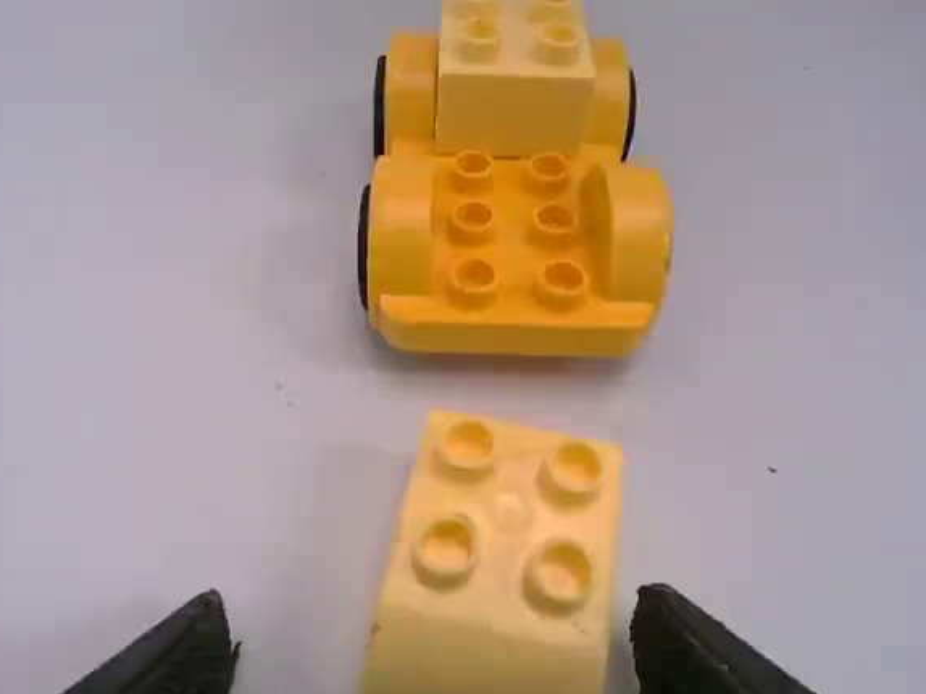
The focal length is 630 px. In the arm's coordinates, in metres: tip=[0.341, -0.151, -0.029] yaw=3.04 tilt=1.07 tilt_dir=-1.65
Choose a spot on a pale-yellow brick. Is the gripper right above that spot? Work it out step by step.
Pale-yellow brick: pixel (513, 89)
Spot straight below the gripper: (433, 622)
Offset right in the picture: about 0.018 m
Offset up in the picture: about 0.096 m
Picture right, in the arm's axes = (cos(yaw), sin(yaw)) = (cos(3.04), sin(3.04)) = (-0.995, 0.101)
Picture up, in the arm's axes = (-sin(yaw), cos(yaw)) = (-0.101, -0.995)
Move = offset right * picture right + offset up * picture up = 0.018 * (-0.995, 0.101) + 0.096 * (-0.101, -0.995) = (-0.028, -0.094) m
Target = tip + move = (0.341, -0.151) + (-0.028, -0.094) = (0.313, -0.245) m
Distance to move = sqrt((-0.028)^2 + (-0.094)^2) = 0.098 m
Lined up (within 0.02 m)? 0.098 >= 0.02, so no
